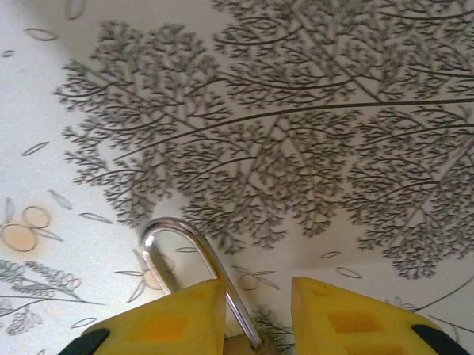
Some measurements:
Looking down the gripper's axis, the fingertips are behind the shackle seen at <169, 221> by 0.013 m.
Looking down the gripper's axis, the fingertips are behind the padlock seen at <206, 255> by 0.010 m.
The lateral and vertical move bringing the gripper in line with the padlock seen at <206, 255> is 0.017 m to the left and 0.006 m up.
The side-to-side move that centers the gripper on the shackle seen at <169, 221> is 0.028 m to the left.
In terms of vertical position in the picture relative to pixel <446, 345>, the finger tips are further up.
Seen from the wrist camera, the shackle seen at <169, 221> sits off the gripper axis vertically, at 0.017 m up.
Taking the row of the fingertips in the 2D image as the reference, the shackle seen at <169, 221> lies above it.
